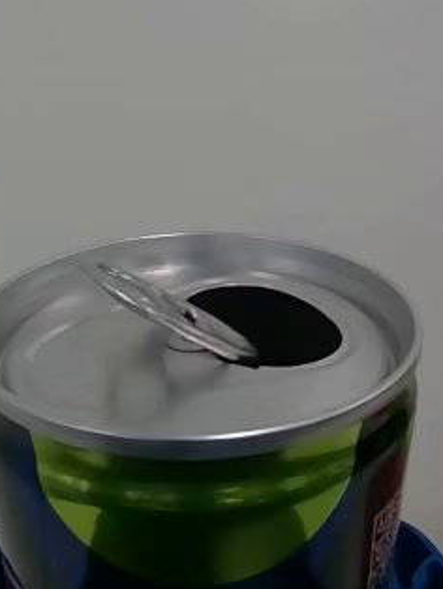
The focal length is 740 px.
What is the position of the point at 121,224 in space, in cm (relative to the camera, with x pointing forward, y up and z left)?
(23.7, 2.3, 3.2)

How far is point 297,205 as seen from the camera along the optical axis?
0.855ft

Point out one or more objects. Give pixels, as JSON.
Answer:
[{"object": "can", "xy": [199, 507]}]

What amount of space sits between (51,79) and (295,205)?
9.4cm

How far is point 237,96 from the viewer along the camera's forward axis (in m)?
0.240

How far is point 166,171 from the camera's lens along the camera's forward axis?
0.238m

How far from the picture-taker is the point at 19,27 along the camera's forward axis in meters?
0.209

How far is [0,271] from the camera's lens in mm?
227

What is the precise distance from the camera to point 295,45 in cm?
24.3

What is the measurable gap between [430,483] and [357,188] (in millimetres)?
144

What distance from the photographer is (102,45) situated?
21.9 centimetres

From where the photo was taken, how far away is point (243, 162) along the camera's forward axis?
0.812ft

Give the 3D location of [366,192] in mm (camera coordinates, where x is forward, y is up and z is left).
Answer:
(270, 37, -53)

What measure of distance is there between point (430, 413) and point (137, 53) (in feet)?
0.631

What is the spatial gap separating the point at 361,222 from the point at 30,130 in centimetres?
12.3
